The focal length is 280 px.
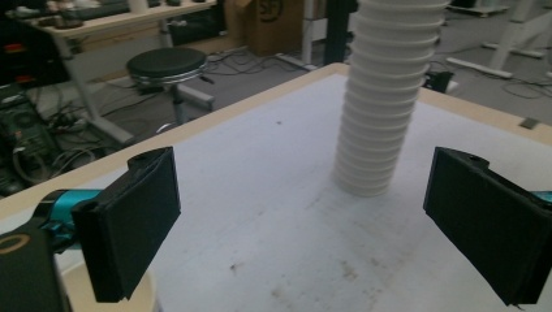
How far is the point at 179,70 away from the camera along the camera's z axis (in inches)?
41.36

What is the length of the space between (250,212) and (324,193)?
100mm

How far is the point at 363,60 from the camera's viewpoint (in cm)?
27.5

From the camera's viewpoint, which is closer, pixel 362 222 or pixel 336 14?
pixel 362 222

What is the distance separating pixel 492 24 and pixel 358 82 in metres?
4.354

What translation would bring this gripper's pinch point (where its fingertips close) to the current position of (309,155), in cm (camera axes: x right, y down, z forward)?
(4.2, -0.6, 32.2)

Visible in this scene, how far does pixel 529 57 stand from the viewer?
2.547m

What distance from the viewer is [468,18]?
371.0 centimetres

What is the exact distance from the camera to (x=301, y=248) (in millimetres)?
302

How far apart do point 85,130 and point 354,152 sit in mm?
1800

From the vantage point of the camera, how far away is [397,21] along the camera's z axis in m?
0.240

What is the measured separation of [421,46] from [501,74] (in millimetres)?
2606

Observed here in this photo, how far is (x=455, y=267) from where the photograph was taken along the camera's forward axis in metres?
0.284

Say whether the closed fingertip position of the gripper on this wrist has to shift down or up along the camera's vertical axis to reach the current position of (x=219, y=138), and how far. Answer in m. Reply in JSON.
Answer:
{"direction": "up", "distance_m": 0.034}

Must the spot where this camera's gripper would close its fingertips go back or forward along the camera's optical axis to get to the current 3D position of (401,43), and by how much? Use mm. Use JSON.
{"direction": "forward", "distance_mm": 136}

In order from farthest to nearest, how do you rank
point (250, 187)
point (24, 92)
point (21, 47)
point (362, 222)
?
point (21, 47), point (24, 92), point (250, 187), point (362, 222)

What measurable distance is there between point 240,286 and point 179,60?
104.0 centimetres

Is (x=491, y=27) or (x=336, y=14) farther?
(x=491, y=27)

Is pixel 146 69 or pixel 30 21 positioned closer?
pixel 146 69

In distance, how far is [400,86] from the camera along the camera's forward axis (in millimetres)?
272

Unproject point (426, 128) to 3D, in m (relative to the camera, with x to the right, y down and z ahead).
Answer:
(0.267, -0.047, 0.495)

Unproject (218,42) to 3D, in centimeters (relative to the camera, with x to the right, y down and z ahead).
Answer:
(-54.3, -107.3, 267.8)

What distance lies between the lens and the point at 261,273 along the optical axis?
0.280 metres

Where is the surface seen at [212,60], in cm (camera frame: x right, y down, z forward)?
(-56.7, -86.0, 256.5)

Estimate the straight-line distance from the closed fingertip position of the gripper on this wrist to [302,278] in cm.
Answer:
20.0

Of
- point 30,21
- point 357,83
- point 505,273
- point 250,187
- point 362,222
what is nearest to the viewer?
point 505,273

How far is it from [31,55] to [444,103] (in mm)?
2546
